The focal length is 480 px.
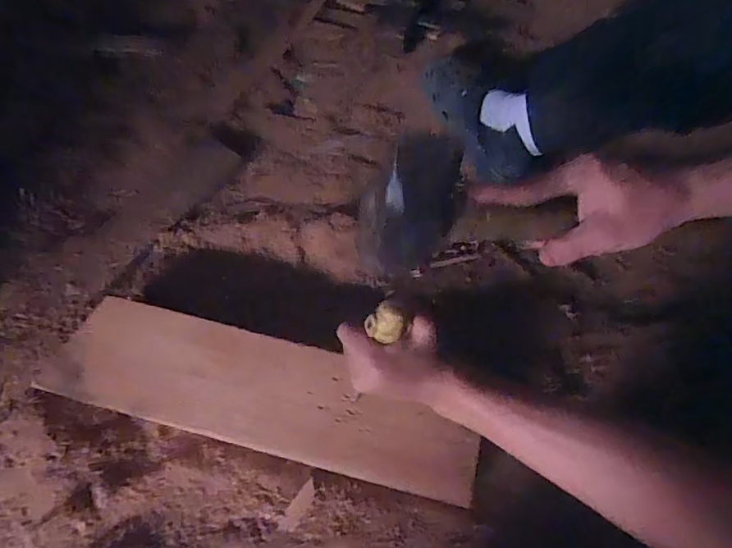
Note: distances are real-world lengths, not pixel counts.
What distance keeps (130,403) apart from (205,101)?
0.518m

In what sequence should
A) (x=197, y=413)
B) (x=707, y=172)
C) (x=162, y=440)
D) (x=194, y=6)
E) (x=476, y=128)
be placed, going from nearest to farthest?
1. (x=707, y=172)
2. (x=197, y=413)
3. (x=162, y=440)
4. (x=476, y=128)
5. (x=194, y=6)

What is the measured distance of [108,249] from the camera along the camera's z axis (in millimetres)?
665

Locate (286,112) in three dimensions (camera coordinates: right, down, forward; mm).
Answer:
(-130, -265, 787)

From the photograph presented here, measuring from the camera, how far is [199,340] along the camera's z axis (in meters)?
0.556

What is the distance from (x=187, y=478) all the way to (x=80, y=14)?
965 millimetres

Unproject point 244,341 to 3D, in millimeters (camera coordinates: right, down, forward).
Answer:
(-138, 77, 547)

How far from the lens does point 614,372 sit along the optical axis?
1.964 ft

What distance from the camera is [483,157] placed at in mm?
671

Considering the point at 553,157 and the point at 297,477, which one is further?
the point at 553,157

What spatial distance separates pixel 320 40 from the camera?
823 mm

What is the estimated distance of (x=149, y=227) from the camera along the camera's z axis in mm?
671

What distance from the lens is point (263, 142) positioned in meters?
0.759

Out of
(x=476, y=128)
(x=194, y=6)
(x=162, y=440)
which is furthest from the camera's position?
(x=194, y=6)

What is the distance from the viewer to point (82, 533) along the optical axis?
1.731 feet

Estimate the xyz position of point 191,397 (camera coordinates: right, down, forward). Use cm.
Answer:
(-19.4, 13.8, 53.3)

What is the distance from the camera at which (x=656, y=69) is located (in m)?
0.524

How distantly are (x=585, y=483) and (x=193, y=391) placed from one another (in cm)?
40.2

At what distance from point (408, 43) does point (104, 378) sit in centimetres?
66.5

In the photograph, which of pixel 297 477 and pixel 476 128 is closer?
pixel 297 477

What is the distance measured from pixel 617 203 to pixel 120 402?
1.724 feet

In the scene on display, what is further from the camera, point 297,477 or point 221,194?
point 221,194

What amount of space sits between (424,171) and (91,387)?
1.664 ft
